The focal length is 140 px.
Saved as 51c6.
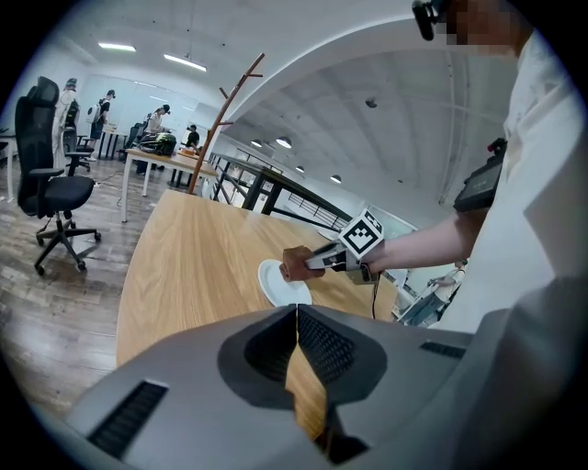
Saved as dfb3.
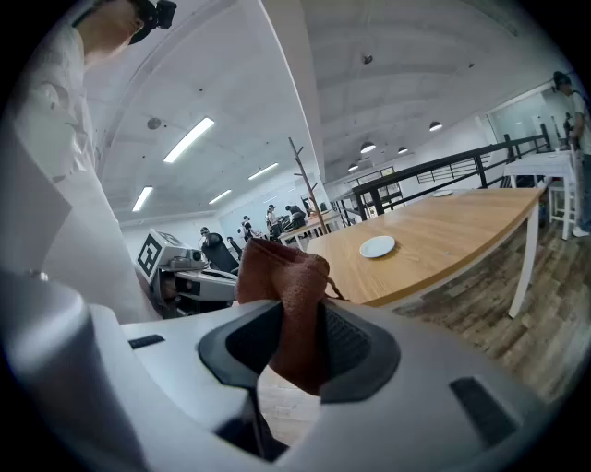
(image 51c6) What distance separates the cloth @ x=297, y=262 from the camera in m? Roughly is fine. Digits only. 0.3
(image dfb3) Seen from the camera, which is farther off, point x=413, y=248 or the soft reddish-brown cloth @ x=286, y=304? point x=413, y=248
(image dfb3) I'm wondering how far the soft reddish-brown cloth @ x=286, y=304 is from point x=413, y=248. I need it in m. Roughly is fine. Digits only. 0.4
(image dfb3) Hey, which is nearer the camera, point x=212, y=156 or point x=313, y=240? point x=313, y=240
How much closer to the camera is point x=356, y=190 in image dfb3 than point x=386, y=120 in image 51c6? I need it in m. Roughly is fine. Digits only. 1.3
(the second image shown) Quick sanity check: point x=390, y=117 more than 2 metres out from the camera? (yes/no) Yes.
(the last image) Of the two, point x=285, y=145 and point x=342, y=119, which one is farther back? point x=285, y=145
